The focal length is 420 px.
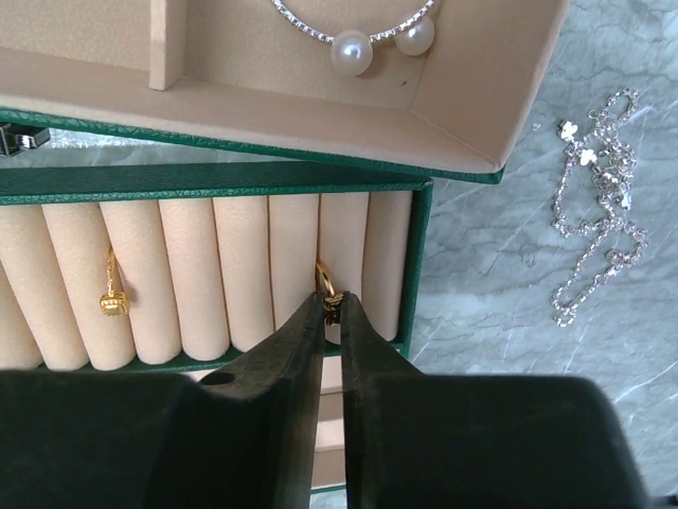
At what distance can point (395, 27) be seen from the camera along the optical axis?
0.120 meters

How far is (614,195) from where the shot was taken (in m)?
0.172

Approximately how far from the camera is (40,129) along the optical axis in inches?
3.10

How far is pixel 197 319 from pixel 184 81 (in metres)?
0.076

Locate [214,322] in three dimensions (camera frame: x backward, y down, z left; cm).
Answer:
(-14.4, 2.5, 4.6)

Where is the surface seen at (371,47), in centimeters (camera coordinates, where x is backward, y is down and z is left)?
(-11.2, -5.5, -0.7)

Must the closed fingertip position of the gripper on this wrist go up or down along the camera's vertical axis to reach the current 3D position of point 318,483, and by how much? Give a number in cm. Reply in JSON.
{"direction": "down", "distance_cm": 9.2}

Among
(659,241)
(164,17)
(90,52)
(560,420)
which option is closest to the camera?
(560,420)

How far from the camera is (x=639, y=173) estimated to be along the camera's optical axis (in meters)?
0.171

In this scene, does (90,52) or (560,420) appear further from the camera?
(90,52)

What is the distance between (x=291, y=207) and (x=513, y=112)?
7.0 cm

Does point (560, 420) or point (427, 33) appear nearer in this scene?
point (560, 420)

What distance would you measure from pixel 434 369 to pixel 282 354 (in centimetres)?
13.2

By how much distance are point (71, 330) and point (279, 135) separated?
0.109 metres

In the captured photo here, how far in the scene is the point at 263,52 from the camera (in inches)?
4.68

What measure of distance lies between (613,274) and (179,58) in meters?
0.200

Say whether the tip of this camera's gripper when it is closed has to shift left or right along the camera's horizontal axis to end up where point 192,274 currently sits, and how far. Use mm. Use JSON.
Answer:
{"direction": "left", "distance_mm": 45}

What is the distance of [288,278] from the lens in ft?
0.466

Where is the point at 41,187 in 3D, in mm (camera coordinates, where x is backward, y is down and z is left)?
(-117, -18, 87)

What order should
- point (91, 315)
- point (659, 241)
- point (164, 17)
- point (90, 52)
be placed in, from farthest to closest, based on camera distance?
point (659, 241) > point (91, 315) > point (90, 52) > point (164, 17)

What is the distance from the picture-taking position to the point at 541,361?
0.217 meters

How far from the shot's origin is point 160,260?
13.0cm

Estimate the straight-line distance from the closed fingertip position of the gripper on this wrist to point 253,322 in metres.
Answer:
0.029

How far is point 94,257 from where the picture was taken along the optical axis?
0.125 m

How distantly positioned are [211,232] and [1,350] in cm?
7.9

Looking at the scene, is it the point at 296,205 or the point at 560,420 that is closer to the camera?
the point at 560,420

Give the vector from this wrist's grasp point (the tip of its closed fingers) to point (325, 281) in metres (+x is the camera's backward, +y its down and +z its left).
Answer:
(0.006, -0.008, 0.002)
